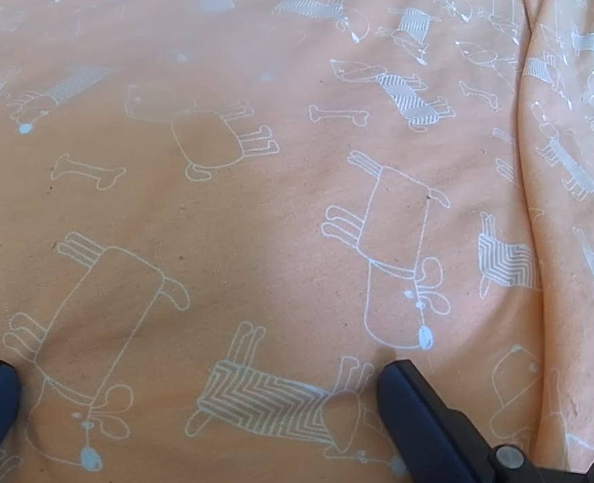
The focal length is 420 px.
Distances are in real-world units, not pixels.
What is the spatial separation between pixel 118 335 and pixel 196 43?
0.519ft

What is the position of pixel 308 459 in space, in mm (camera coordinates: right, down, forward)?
(5, 48, 85)

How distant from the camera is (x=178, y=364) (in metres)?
0.09

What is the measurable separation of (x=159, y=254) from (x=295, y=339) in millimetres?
42

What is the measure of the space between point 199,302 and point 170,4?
215 mm

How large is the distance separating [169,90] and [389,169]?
0.09 m

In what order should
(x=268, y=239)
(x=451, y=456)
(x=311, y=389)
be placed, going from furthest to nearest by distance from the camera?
(x=268, y=239), (x=311, y=389), (x=451, y=456)

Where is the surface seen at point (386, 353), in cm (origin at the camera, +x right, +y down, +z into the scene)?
(2.4, 2.8, 10.5)

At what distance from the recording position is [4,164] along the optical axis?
117 millimetres

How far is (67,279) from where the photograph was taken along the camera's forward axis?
0.10 metres

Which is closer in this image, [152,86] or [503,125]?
[152,86]

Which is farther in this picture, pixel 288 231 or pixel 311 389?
pixel 288 231

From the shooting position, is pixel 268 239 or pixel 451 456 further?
pixel 268 239

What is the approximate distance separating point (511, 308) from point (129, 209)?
0.12 metres

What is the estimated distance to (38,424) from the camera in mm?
75

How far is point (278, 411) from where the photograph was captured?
9.0cm

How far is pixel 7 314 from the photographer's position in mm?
86

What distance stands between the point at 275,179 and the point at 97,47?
0.434 feet

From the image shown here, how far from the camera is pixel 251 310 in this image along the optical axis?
10.4cm

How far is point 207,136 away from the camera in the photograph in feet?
0.46

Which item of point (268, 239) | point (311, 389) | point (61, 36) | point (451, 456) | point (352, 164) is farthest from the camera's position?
point (61, 36)

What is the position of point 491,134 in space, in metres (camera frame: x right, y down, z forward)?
(0.097, -0.051, 0.184)

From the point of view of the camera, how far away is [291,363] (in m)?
0.10
